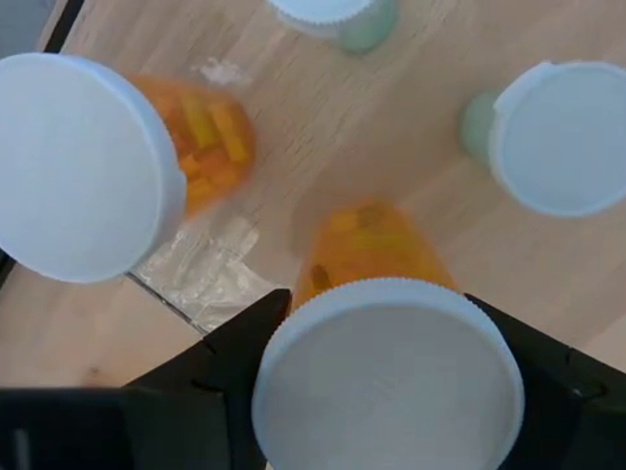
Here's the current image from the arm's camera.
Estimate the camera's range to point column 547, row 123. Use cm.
7.0 cm
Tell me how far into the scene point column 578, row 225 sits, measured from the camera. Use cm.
13.2 cm
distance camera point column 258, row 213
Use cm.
15.1 cm
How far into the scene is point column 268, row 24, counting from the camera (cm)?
13.1 cm
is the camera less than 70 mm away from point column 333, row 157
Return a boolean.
False
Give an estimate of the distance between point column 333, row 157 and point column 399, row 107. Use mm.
26 mm
